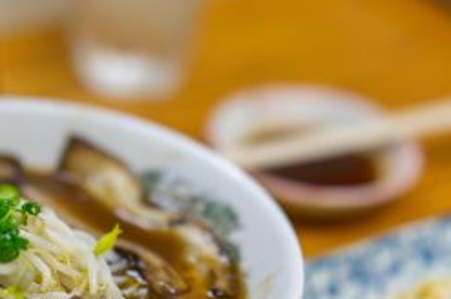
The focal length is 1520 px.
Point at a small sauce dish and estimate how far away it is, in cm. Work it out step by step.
Location: (316, 175)
Endpoints: (218, 106), (408, 190)
Apparent span = sqrt((408 - 218)**2 + (190 - 106)**2) = 208 px
Real span ~ 10.0 cm
Depth = focal length * real span / apparent span = 1520 * 10.0 / 208 = 73.1 cm
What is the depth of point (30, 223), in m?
0.518
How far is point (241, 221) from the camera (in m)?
0.567
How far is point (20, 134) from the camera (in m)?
0.591
